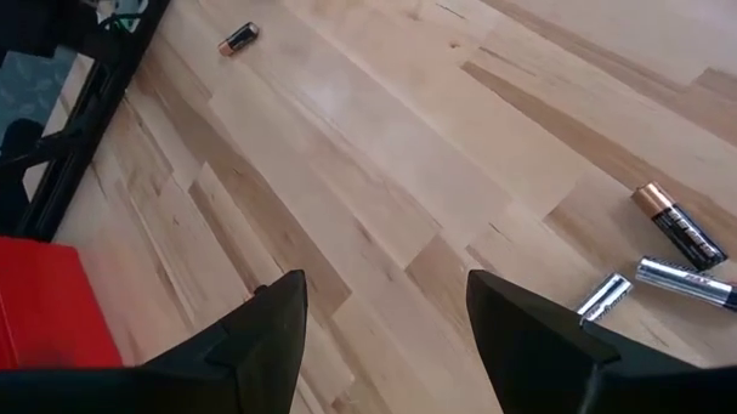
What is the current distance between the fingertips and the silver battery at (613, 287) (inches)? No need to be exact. 6 in
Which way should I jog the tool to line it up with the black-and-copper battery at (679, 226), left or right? right
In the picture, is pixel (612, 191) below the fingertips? no
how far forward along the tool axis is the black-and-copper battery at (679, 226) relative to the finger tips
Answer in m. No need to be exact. 0.09 m
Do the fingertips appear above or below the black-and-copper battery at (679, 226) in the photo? below
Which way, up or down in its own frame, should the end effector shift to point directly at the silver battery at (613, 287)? down
